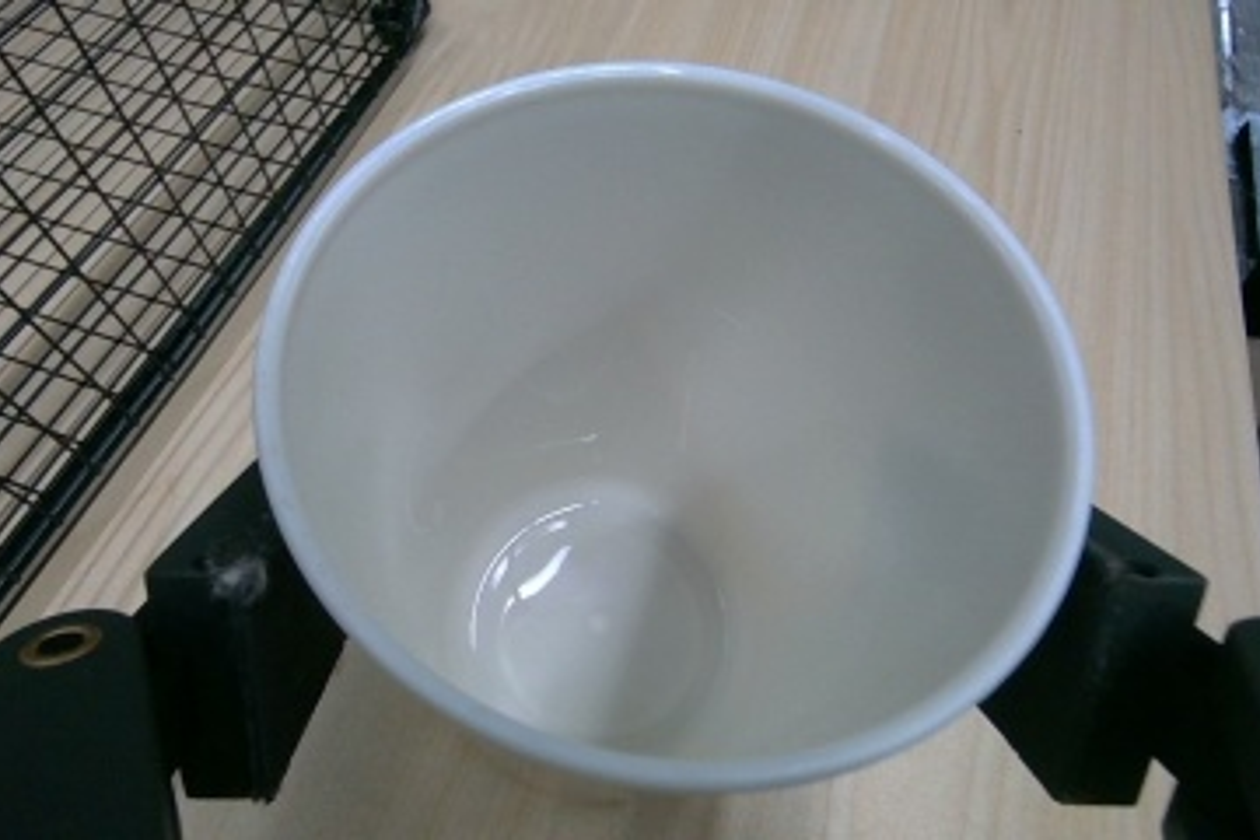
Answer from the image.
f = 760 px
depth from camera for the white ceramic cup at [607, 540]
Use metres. Roughly 0.140 m.
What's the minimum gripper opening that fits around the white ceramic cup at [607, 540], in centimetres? 5.9 cm, roughly.
